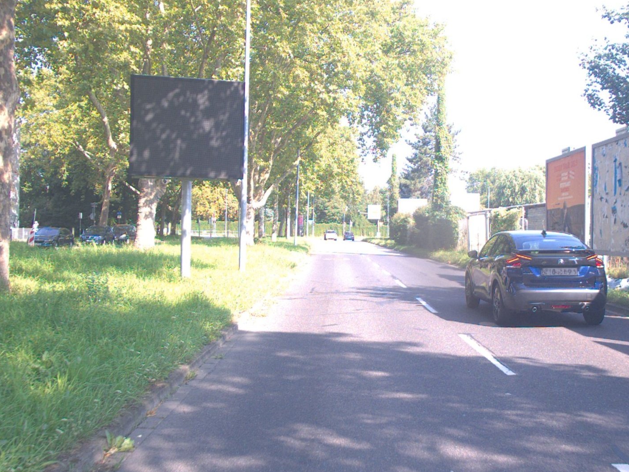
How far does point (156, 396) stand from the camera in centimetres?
624

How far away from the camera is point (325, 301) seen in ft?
50.0

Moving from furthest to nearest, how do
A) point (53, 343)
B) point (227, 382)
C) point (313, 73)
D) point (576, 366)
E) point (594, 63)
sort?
point (313, 73) > point (594, 63) > point (576, 366) > point (227, 382) > point (53, 343)

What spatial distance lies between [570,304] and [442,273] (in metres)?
14.3

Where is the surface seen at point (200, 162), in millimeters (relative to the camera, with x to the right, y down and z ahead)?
(-2537, -1566, 16149)

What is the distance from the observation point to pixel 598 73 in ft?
43.5

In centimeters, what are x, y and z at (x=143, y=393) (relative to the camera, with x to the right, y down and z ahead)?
(-143, 125, 609)

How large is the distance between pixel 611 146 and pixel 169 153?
10.6m

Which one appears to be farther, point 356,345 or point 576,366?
point 356,345

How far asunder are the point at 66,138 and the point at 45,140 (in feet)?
5.44

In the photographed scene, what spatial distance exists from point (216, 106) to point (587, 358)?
34.3 ft

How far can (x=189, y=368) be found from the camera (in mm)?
7676

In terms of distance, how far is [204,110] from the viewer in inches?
636

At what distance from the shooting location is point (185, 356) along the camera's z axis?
25.8ft

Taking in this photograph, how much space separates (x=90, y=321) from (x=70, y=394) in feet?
9.16

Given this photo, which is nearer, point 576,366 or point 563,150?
point 576,366

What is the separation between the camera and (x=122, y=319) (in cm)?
837

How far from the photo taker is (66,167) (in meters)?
71.6

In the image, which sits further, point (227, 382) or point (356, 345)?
point (356, 345)

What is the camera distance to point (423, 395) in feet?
21.2

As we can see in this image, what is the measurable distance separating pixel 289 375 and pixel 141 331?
1673mm

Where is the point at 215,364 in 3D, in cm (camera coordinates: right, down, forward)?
(-110, 137, 812)

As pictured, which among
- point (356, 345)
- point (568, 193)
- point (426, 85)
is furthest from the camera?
point (426, 85)
